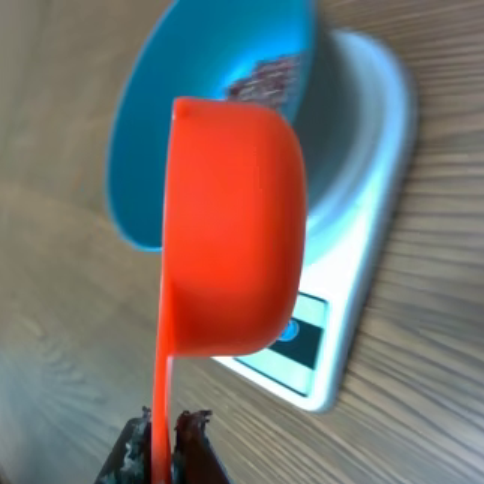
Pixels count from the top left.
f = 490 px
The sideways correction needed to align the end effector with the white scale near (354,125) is 3.4 inches right.
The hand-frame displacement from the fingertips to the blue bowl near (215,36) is 0.9 inches right, 3.0 inches up and 10.8 inches forward.
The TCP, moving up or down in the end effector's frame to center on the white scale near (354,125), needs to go 1.4 inches up.
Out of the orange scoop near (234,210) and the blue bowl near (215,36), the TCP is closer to the orange scoop.
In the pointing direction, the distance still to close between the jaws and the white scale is 7.0 inches.
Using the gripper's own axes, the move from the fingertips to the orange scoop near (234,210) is 0.4 inches right, 1.7 inches up and 0.7 inches forward.
